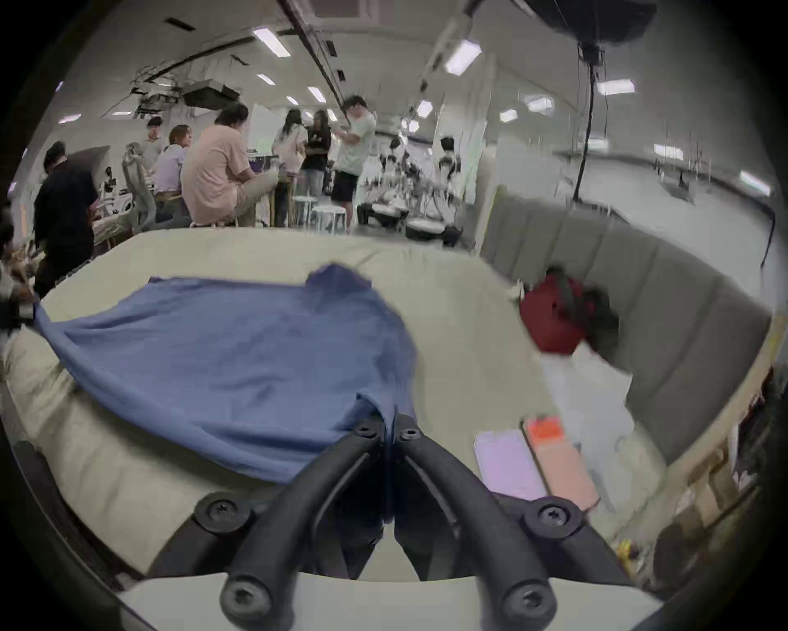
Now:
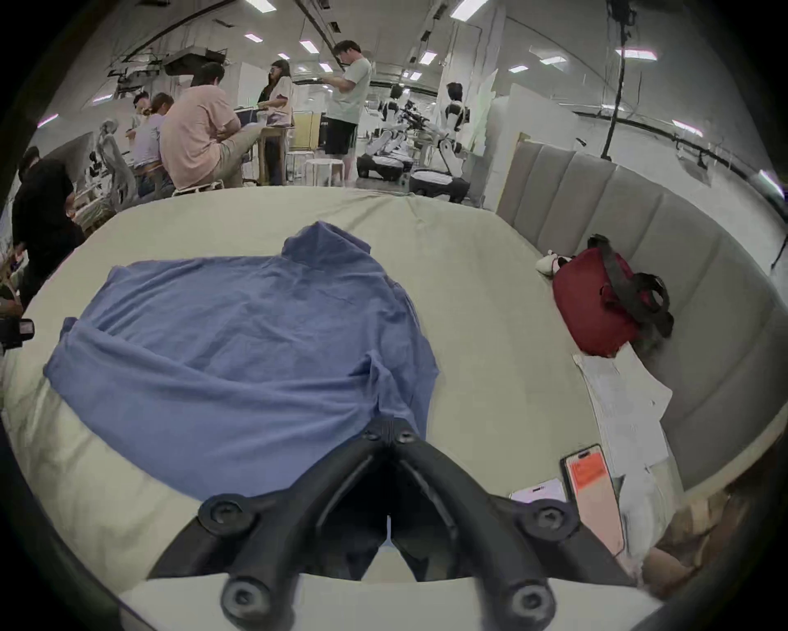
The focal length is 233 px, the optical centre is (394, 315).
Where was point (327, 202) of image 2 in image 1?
[333, 246]
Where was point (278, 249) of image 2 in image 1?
[297, 279]
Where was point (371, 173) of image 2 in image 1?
[370, 219]
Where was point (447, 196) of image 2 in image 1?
[440, 242]
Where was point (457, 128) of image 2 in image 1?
[449, 178]
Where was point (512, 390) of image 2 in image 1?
[477, 377]
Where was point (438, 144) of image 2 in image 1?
[432, 194]
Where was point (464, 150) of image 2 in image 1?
[456, 198]
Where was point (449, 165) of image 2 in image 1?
[442, 213]
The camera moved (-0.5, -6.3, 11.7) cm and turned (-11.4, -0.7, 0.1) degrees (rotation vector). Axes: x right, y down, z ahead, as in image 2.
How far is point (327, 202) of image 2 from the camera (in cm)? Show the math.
Same point in image 1: (333, 246)
Lens distortion: too large to triangulate
Depth by eye ≈ 62.9 cm
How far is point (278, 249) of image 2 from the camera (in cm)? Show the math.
Same point in image 1: (297, 279)
Lens distortion: too large to triangulate
Depth by eye ≈ 39.4 cm
